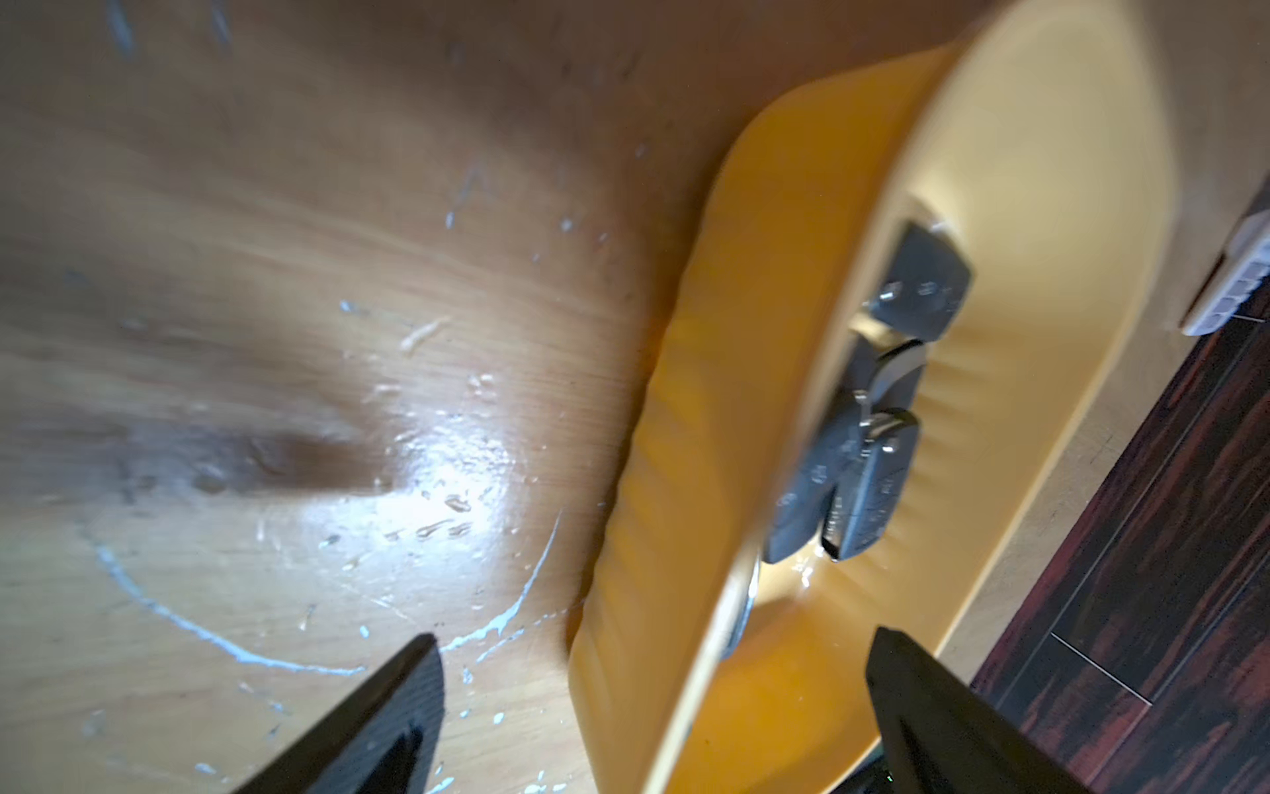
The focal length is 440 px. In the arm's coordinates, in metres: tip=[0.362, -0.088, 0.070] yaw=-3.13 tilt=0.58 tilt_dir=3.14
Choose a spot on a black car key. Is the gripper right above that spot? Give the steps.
Black car key: pixel (919, 299)
Where the gripper would land: (546, 495)
Error right in the image ≈ 0.146 m
Error up in the image ≈ 0.042 m
Image right, in the arm's axes = (cos(yaw), sin(yaw)) = (cos(-3.13), sin(-3.13)) = (-1.000, -0.012)
Image up, in the arm's axes = (-sin(yaw), cos(yaw)) = (0.012, -1.000)
Move = error right · image right + error up · image up = 0.146 · (-1.000, -0.012) + 0.042 · (0.012, -1.000) = (-0.145, -0.044) m
Goal = tip + move = (0.362, -0.088) + (-0.145, -0.044) = (0.217, -0.132) m
Distance to move = √((-0.145)² + (-0.044)²) = 0.152 m
Lined up (within 0.02 m)? 0.152 ≥ 0.02, so no
